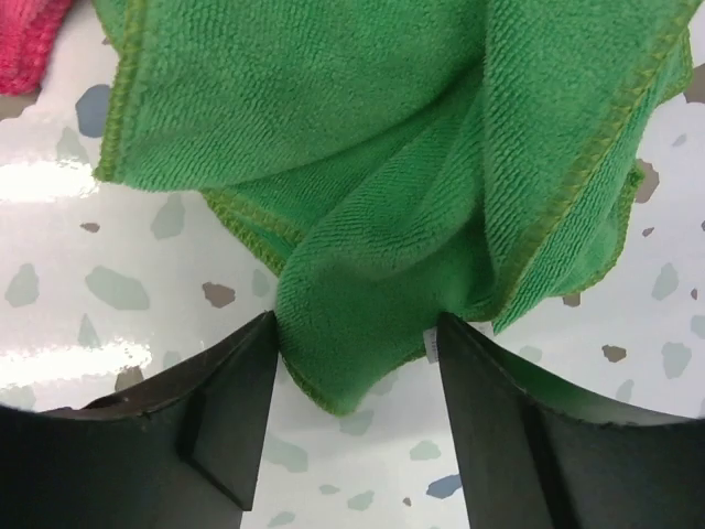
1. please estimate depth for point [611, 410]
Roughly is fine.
72 mm from the camera.
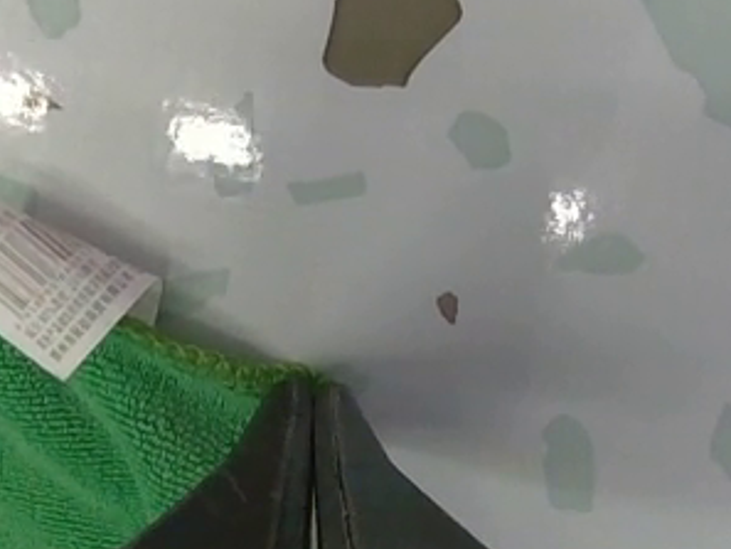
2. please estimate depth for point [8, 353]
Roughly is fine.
149 mm from the camera.
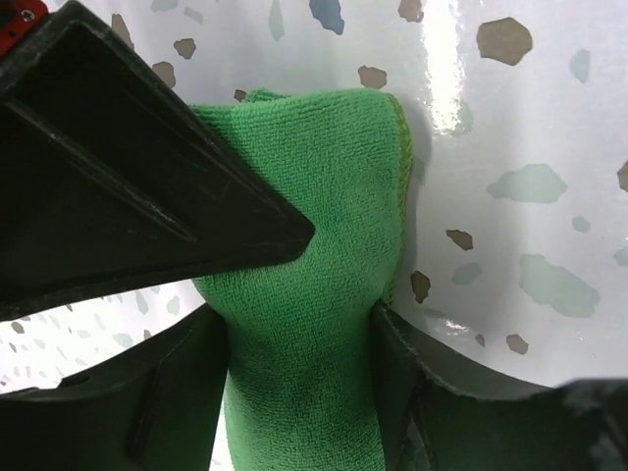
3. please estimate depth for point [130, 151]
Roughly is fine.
90 mm from the camera.
